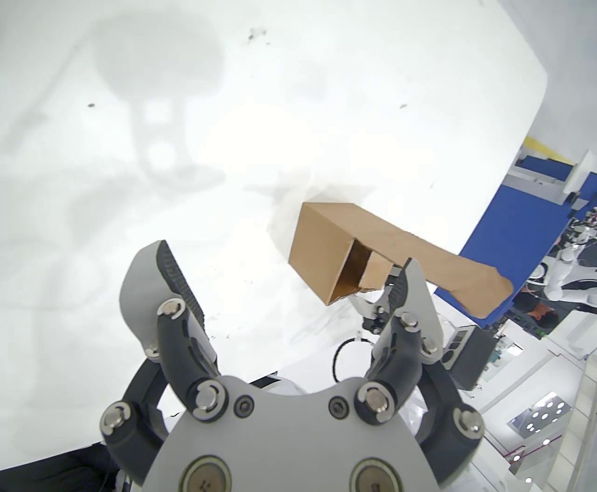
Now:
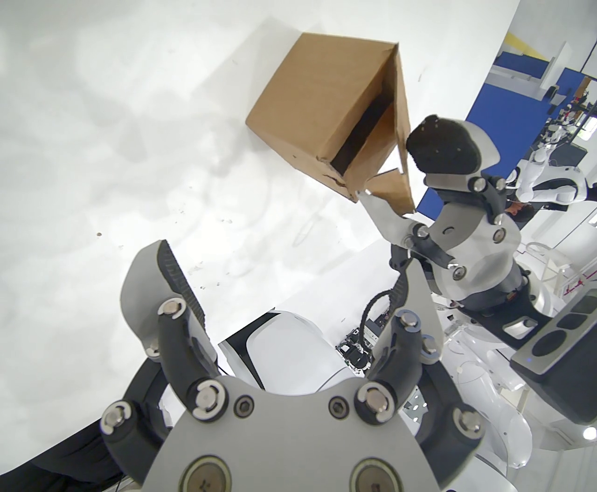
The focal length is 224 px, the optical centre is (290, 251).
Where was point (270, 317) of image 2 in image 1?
[272, 381]
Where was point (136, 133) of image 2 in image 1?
[198, 210]
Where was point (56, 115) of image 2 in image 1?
[147, 192]
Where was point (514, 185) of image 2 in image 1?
[542, 282]
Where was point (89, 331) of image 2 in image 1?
[107, 357]
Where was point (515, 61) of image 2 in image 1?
[538, 165]
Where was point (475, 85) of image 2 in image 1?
[488, 191]
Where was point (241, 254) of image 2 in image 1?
[255, 312]
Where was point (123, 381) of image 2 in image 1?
hidden
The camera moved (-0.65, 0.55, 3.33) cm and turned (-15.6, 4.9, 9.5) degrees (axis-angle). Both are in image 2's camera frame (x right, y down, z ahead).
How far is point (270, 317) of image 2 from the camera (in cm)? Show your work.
Same point in image 1: (272, 381)
Lens distortion: small
Without the rotation = (272, 381) rotated by (15.6, -4.9, -9.5) degrees = (270, 312)
Parallax in y = 312 − 317 = -5 px, too small to triangulate
Depth by eye ≈ 60.1 cm
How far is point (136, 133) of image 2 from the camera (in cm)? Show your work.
Same point in image 1: (198, 210)
Lens distortion: too large to triangulate
Depth by eye ≈ 13.5 cm
